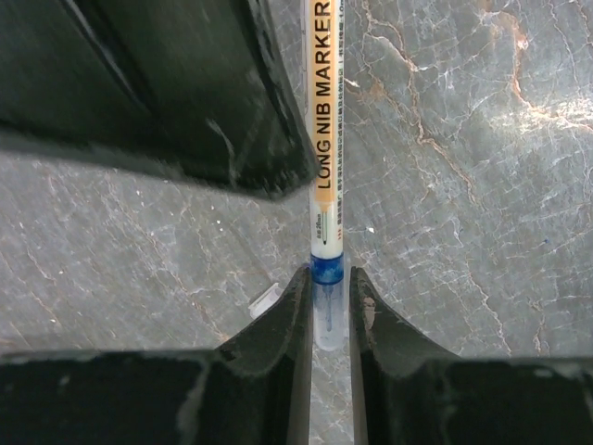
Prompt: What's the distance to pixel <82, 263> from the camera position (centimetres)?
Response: Looks like 42.9cm.

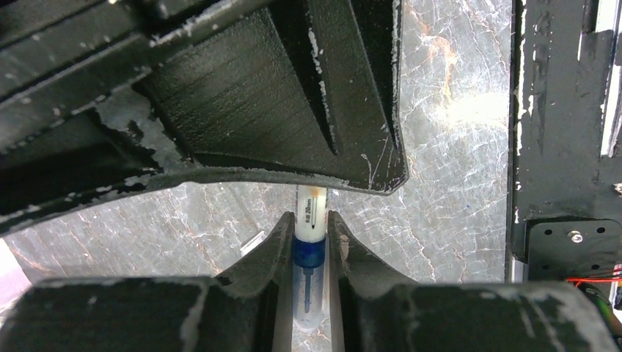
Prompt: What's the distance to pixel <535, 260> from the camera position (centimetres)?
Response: Looks like 30.6cm.

